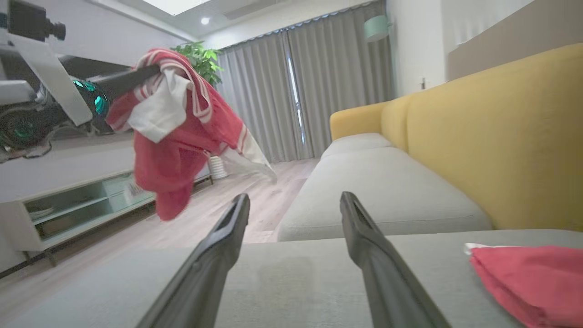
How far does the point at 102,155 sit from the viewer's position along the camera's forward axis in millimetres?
2163

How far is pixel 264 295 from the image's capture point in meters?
0.324

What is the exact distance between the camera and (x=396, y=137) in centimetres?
166.0

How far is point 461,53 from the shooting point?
1.274 meters

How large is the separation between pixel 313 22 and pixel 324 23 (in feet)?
0.534

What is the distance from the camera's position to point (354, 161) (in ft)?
3.986

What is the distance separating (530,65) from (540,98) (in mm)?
96

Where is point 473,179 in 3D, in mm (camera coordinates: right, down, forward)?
(530, -7, 641)

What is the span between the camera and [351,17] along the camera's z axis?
123.92 inches

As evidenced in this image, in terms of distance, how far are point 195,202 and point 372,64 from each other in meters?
3.055

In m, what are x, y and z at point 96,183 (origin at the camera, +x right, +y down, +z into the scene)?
(-1.609, 0.013, 1.810)

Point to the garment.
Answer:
(172,164)

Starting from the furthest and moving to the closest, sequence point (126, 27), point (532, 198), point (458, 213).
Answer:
1. point (126, 27)
2. point (458, 213)
3. point (532, 198)

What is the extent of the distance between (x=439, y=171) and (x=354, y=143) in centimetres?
107.8

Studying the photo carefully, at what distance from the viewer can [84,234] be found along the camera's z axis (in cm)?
200.2

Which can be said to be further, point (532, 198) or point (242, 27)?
point (242, 27)

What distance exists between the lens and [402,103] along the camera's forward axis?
156.8 centimetres

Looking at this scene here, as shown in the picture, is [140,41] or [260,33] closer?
[140,41]
